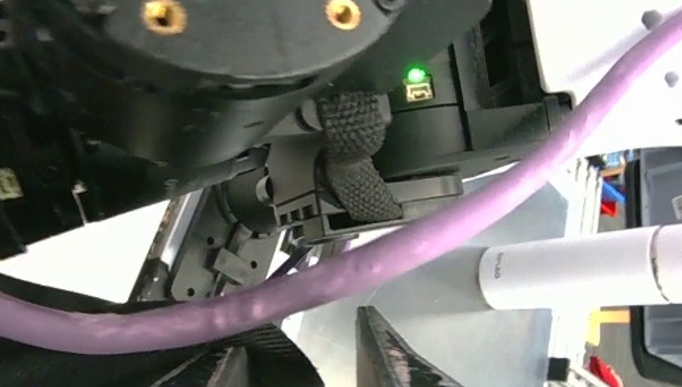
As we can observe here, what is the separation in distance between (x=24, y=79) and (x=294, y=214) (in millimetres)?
75

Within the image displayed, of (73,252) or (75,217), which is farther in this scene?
(73,252)

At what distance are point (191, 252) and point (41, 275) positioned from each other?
0.323 feet

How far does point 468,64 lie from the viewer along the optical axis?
15.8cm

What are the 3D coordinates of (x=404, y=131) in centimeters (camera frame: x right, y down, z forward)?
(1.7, -1.6, 15.6)

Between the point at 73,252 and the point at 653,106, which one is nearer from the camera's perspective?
the point at 653,106

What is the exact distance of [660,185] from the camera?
1024 millimetres

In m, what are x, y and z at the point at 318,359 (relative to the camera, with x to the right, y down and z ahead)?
(-0.019, 0.137, 0.461)

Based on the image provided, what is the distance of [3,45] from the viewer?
11.4 centimetres

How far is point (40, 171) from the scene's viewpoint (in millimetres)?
119

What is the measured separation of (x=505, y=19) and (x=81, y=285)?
297 millimetres

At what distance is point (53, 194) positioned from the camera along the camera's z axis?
12.3 centimetres

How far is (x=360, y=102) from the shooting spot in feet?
0.42

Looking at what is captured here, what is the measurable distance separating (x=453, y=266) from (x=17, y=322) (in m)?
0.54

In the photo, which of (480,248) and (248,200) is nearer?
(248,200)

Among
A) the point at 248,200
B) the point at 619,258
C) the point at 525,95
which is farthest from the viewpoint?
the point at 619,258

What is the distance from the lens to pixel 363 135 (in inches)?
5.24

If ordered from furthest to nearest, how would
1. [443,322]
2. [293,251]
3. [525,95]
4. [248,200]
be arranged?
[443,322] → [293,251] → [248,200] → [525,95]

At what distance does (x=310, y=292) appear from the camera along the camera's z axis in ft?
0.35

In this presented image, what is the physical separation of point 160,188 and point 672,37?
0.474 feet

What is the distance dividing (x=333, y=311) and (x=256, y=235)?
10.3 centimetres

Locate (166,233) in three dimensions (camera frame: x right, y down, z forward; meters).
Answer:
(-0.122, 0.028, 0.393)

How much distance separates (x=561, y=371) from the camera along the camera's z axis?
0.69 m
